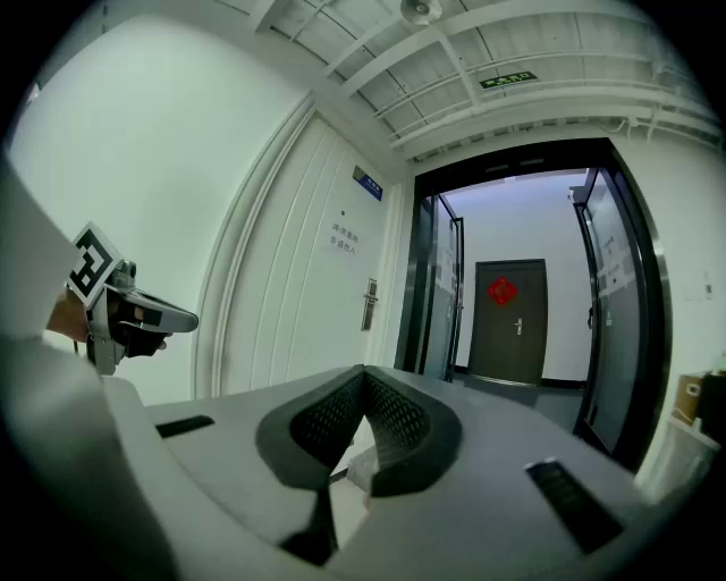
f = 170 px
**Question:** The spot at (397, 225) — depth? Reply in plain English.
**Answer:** From where the picture was taken, the spot at (397, 225) is about 1.27 m away.

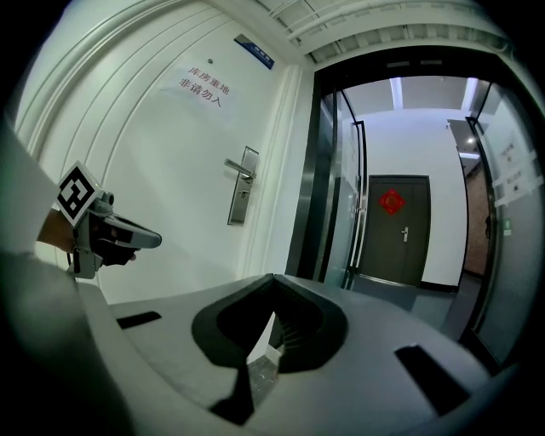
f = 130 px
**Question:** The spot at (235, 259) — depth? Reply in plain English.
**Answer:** From where the picture was taken, the spot at (235, 259) is about 0.52 m away.

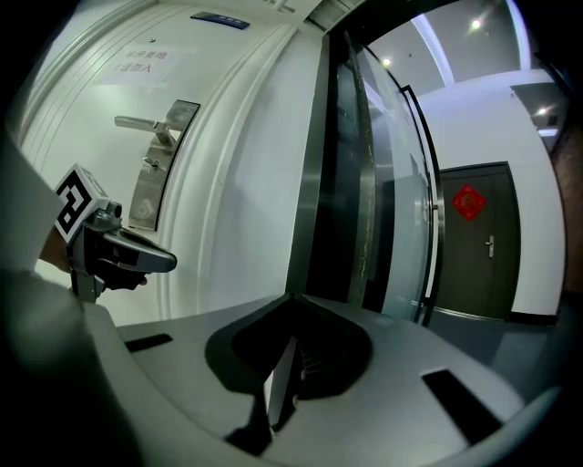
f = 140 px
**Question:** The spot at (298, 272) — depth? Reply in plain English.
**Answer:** From where the picture was taken, the spot at (298, 272) is about 0.31 m away.

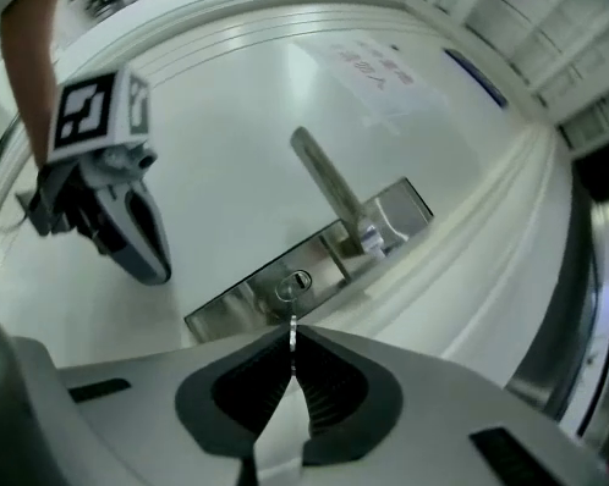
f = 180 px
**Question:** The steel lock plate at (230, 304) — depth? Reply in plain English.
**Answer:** From where the picture was taken, the steel lock plate at (230, 304) is about 0.18 m away.

